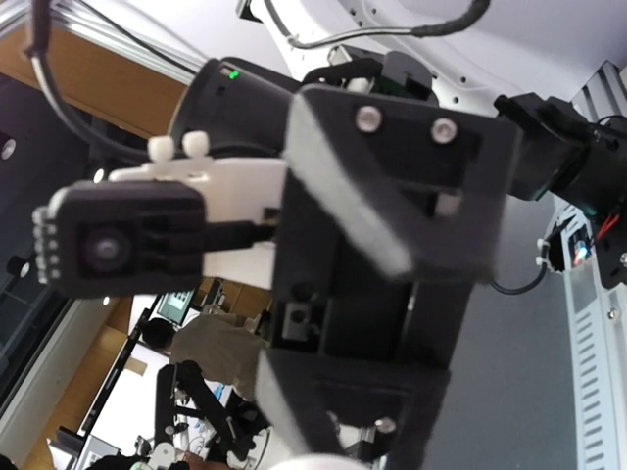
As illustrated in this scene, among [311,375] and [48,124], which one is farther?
[48,124]

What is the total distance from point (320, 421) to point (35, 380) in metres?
5.426

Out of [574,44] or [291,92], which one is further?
[574,44]

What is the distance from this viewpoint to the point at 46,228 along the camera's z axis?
0.468 ft

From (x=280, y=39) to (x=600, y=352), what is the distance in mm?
364

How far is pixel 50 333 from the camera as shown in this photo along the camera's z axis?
183.50 inches

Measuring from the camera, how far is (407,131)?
5.15 inches

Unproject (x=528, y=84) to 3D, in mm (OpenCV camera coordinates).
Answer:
(287, -197, 606)

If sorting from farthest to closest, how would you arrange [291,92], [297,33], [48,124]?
[48,124] → [297,33] → [291,92]

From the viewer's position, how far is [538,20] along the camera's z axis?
536mm

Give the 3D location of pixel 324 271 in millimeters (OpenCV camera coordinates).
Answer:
(5, 12, 159)

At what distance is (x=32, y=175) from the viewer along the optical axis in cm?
428.3

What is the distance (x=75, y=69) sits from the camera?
58.51 inches

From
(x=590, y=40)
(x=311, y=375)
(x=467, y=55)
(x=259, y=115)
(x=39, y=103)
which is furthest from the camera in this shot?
(x=39, y=103)

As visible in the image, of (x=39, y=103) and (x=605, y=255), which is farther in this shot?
(x=39, y=103)

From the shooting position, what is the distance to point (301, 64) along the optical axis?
35.4 centimetres

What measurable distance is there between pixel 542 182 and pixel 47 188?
501.9cm

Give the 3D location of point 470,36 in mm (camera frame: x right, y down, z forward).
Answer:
(201, -246, 580)

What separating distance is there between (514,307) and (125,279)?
1.559 feet

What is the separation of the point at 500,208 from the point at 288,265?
0.073 meters

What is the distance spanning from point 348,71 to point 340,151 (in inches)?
7.45

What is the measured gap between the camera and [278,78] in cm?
27.0

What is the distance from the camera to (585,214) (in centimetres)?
44.5
